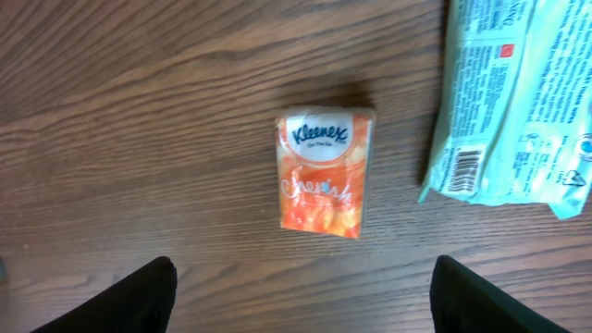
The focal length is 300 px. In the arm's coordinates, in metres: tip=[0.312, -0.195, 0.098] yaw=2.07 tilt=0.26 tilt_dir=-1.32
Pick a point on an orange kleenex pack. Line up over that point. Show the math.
Orange kleenex pack: pixel (324, 141)
Spot straight below the gripper: (330, 178)
Offset right in the picture ≈ -0.005 m
Offset up in the picture ≈ 0.020 m
Picture right, in the arm's axes = (cos(yaw), sin(yaw)) = (cos(2.07), sin(2.07)) = (-0.479, 0.878)
Picture up, in the arm's axes = (-sin(yaw), cos(yaw)) = (-0.878, -0.479)
Move = offset right · picture right + offset up · picture up = -0.005 · (-0.479, 0.878) + 0.020 · (-0.878, -0.479) = (-0.015, -0.014) m
New position = tip + move = (0.312, -0.195) + (-0.015, -0.014) = (0.297, -0.209) m
Length of the move = √((-0.015)² + (-0.014)²) = 0.021 m
Lined up before moving (within 0.02 m)? 0.021 ≥ 0.02, so no
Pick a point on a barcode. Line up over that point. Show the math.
Barcode: pixel (467, 160)
Spot straight below the gripper: (330, 178)
Offset right in the picture ≈ 0.066 m
Offset up in the picture ≈ 0.014 m
Picture right, in the arm's axes = (cos(yaw), sin(yaw)) = (cos(2.07), sin(2.07)) = (-0.479, 0.878)
Picture up, in the arm's axes = (-sin(yaw), cos(yaw)) = (-0.878, -0.479)
Move = offset right · picture right + offset up · picture up = 0.066 · (-0.479, 0.878) + 0.014 · (-0.878, -0.479) = (-0.044, 0.051) m
New position = tip + move = (0.312, -0.195) + (-0.044, 0.051) = (0.268, -0.144) m
Length of the move = √((-0.044)² + 0.051²) = 0.067 m
Lined up before moving (within 0.02 m)? 0.067 ≥ 0.02, so no
